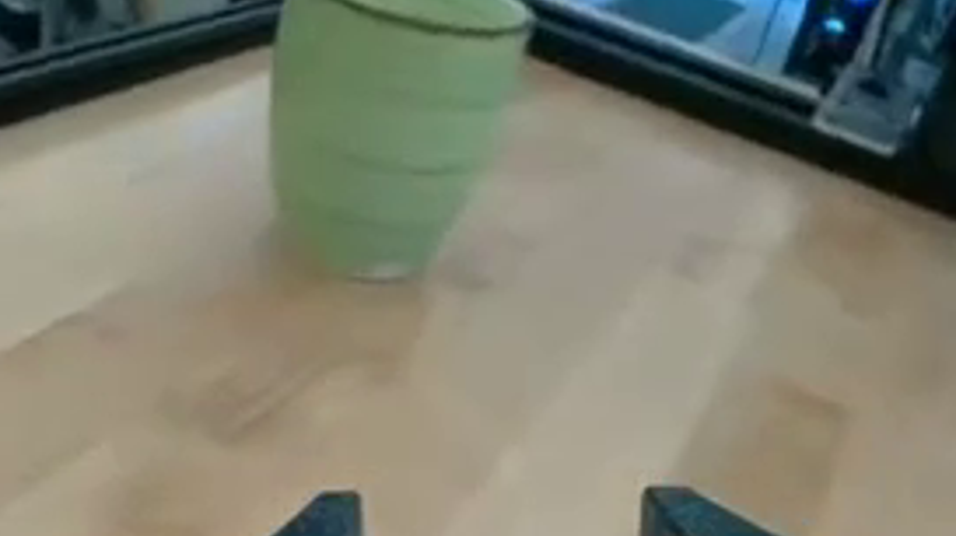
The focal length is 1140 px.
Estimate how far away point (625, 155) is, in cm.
61.7
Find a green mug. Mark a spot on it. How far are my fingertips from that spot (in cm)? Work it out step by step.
Where the fingertips would meet: at (495, 525), depth ≈ 11.0 cm
Green mug: at (400, 40), depth ≈ 36.7 cm
Forward = object depth - fingertip depth = 36.7 - 11.0 = 25.7 cm
Right of the fingertips ≈ -0.7 cm
Down from the fingertips ≈ -11.2 cm
Straight-line distance = sqrt(forward^2 + right^2 + down^2) = sqrt(25.7^2 + (-0.7)^2 + (-11.2)^2) = 28.0 cm
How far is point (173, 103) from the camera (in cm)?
53.3
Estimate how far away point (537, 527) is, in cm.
32.6
